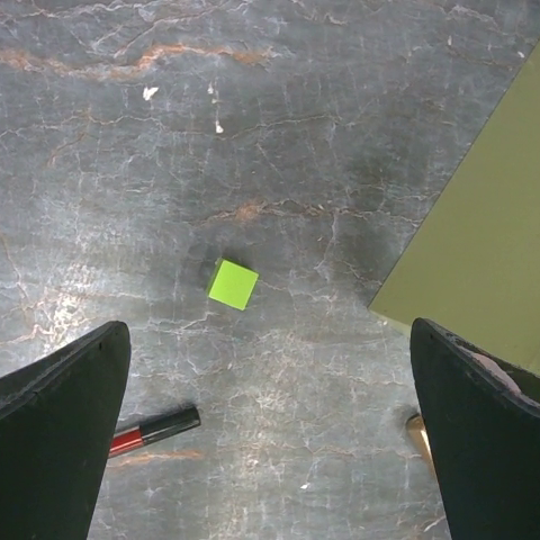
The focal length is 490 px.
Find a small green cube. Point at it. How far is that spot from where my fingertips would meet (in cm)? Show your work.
Where the fingertips would meet: at (267, 332), depth ~ 14.9 cm
Small green cube: at (235, 280), depth ~ 30.1 cm
Forward = object depth - fingertip depth = 30.1 - 14.9 = 15.2 cm
Right of the fingertips ~ -2.2 cm
Down from the fingertips ~ -1.3 cm
Distance = sqrt(forward**2 + right**2 + down**2) = sqrt(15.2**2 + (-2.2)**2 + (-1.3)**2) = 15.4 cm
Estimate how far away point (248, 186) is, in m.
0.32
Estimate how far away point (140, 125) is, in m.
0.30
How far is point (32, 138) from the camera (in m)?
0.29
